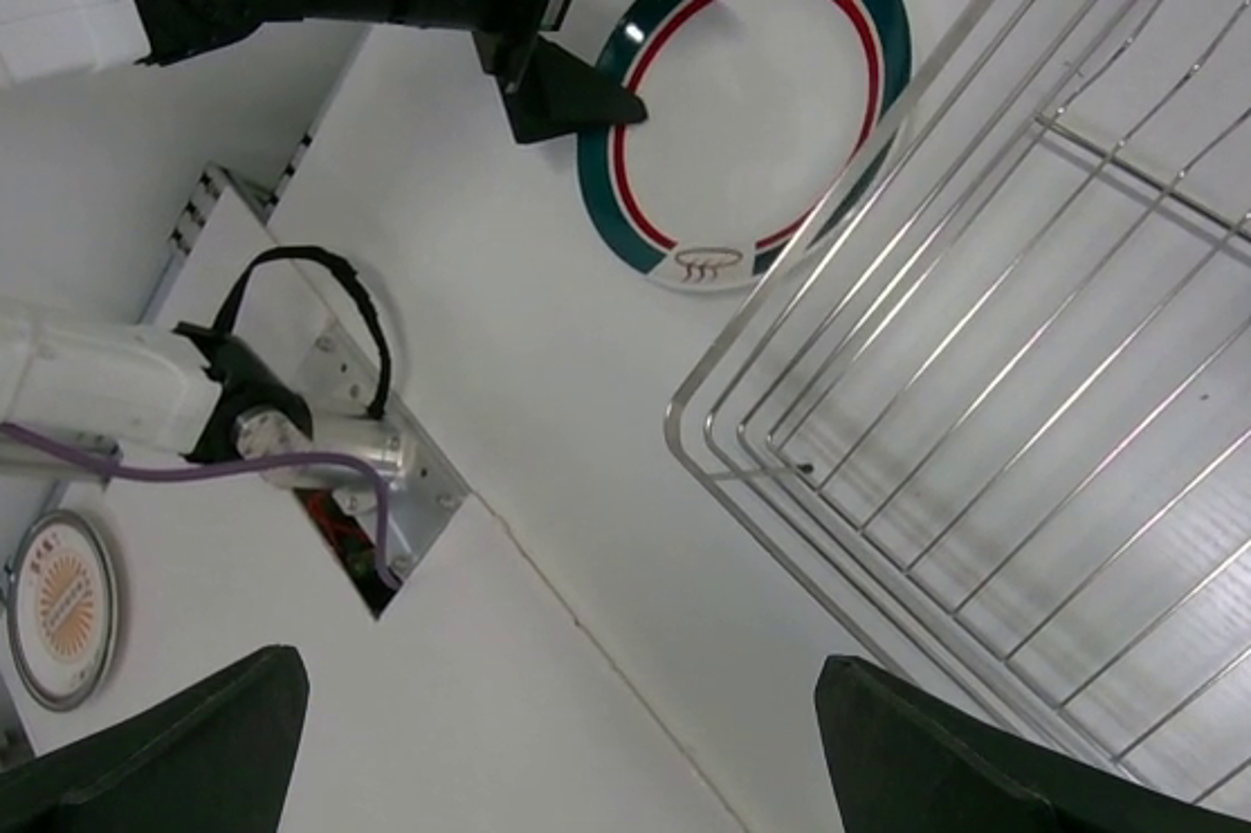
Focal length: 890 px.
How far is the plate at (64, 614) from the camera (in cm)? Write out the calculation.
Physical span ≈ 19.9 cm
Opposite edges: (51, 708), (76, 512)
Apparent span = √((76 − 51)² + (708 − 512)²) = 198 px
Distance = focal length × physical span ÷ apparent span = 890 × 19.9 ÷ 198 = 89.4 cm
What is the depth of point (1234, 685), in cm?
37.2
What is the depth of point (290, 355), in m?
0.714
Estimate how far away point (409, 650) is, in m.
0.633
